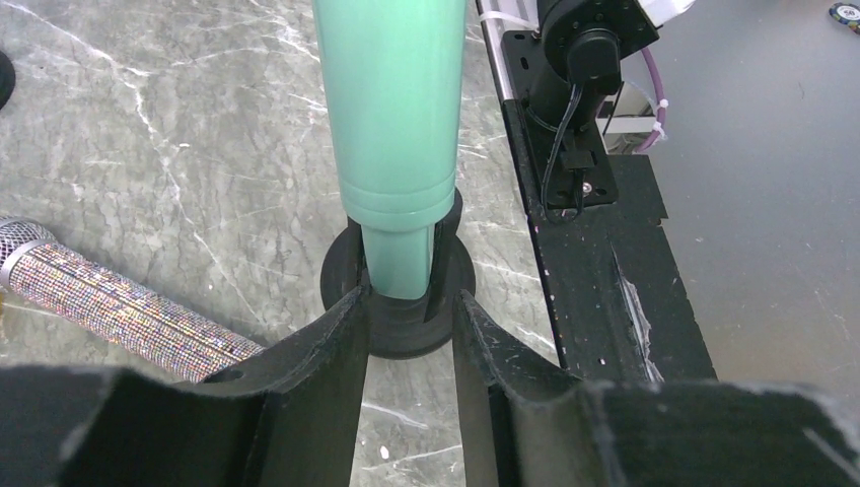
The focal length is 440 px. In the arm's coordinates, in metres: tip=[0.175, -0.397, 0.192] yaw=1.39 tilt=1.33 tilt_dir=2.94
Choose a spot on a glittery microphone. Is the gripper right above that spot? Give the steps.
Glittery microphone: pixel (162, 332)
Going straight down, the gripper lands at: (400, 378)
Offset right in the image ≈ -0.147 m
Offset up in the image ≈ 0.017 m
Image right, in the arm's axes = (cos(yaw), sin(yaw)) = (cos(1.39), sin(1.39)) = (0.180, 0.984)
Image up, in the arm's axes = (-sin(yaw), cos(yaw)) = (-0.984, 0.180)
Move = offset right × image right + offset up × image up = -0.147 × (0.180, 0.984) + 0.017 × (-0.984, 0.180) = (-0.043, -0.142) m
Goal = tip + move = (0.175, -0.397) + (-0.043, -0.142) = (0.132, -0.539) m
Length of the move = √((-0.043)² + (-0.142)²) = 0.148 m
Lined up (within 0.02 m)? 0.148 ≥ 0.02, so no
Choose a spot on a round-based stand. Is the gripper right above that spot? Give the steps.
Round-based stand: pixel (407, 337)
Going straight down, the gripper lands at: (400, 378)
Offset right in the image ≈ 0.003 m
Offset up in the image ≈ 0.026 m
Image right, in the arm's axes = (cos(yaw), sin(yaw)) = (cos(1.39), sin(1.39)) = (0.180, 0.984)
Image up, in the arm's axes = (-sin(yaw), cos(yaw)) = (-0.984, 0.180)
Move = offset right × image right + offset up × image up = 0.003 × (0.180, 0.984) + 0.026 × (-0.984, 0.180) = (-0.025, 0.008) m
Goal = tip + move = (0.175, -0.397) + (-0.025, 0.008) = (0.150, -0.389) m
Length of the move = √((-0.025)² + 0.008²) = 0.026 m
Lined up (within 0.02 m)? 0.026 ≥ 0.02, so no
